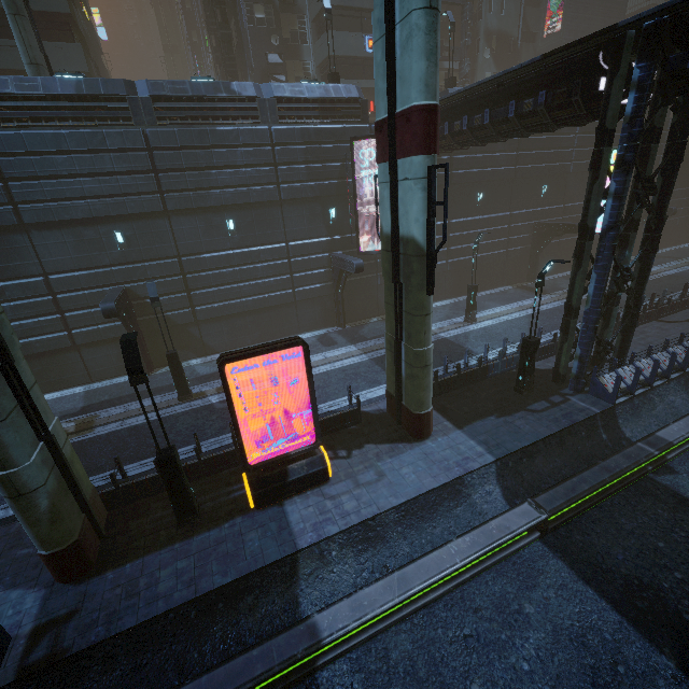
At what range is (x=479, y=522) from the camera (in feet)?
34.0

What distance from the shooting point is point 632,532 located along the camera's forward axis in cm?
982

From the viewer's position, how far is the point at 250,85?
1798 centimetres

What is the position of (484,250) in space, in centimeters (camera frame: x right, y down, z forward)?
(1099, -737, 2695)

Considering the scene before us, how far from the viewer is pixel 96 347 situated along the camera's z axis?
18.5 m

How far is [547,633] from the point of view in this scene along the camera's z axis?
7.83m

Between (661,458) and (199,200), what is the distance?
2264 cm

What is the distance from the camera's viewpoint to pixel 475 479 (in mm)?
11016

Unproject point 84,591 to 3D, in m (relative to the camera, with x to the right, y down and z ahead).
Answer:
(-6.40, 6.08, 8.48)

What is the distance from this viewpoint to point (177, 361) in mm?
15648

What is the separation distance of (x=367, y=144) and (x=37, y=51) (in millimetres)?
16300

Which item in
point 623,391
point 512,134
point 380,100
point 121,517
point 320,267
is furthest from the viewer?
point 320,267

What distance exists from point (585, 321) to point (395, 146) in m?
9.82

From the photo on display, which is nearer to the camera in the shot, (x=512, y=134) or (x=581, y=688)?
(x=581, y=688)

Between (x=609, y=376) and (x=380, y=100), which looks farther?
(x=609, y=376)

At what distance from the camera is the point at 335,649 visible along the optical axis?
7.71m

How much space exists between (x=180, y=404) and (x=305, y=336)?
350 inches

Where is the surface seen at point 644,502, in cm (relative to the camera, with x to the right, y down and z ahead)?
(929, 489, 1067)

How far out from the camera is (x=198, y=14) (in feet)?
119

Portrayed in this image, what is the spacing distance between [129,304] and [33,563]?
473 inches

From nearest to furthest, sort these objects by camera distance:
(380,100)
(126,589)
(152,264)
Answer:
(126,589)
(380,100)
(152,264)

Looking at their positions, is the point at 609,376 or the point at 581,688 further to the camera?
the point at 609,376

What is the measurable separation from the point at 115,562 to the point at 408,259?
11.5m
